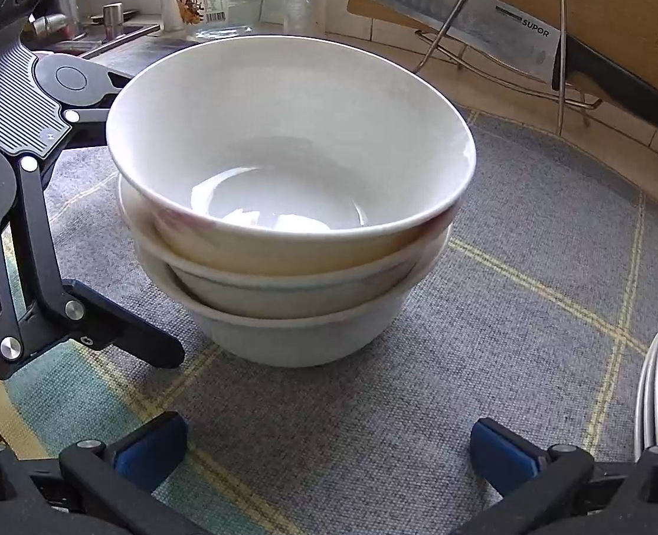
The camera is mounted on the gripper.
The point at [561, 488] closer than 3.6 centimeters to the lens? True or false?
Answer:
False.
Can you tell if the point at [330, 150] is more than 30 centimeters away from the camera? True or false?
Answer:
False.
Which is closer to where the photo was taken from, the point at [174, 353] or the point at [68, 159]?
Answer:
The point at [174, 353].
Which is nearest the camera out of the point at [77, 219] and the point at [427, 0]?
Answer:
The point at [77, 219].
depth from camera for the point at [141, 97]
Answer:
12.0 centimeters.
